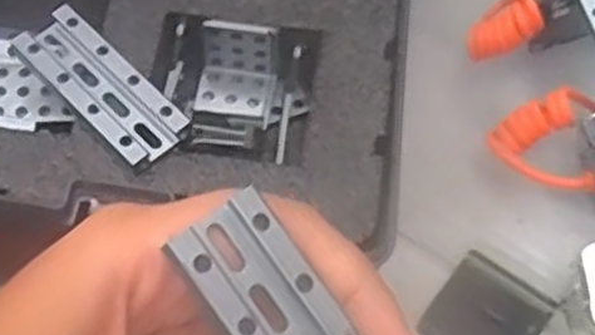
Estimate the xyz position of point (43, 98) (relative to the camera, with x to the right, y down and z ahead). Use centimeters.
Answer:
(-8.8, -2.4, 30.0)

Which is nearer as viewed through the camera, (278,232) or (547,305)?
(278,232)

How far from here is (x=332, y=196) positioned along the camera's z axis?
270 mm

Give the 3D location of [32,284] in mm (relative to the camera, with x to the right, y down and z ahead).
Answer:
(-61, 27, 197)

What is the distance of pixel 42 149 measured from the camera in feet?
0.894

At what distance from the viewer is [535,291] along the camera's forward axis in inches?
13.16

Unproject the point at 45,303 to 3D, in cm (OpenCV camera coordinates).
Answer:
(-5.6, 3.0, 19.4)

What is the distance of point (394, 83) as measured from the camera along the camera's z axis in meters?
0.292

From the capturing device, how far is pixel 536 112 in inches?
13.82

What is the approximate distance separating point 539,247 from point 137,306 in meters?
0.199

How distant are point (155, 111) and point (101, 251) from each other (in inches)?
3.52

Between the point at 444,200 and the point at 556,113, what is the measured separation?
53 mm

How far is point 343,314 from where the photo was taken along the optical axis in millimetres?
190

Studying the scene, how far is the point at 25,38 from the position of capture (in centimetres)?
28.3

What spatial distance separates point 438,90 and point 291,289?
22.2cm

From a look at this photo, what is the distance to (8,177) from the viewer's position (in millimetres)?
265

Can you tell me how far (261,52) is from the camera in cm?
30.5

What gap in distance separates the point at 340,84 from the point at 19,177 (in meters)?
0.106

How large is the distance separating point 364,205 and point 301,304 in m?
0.086
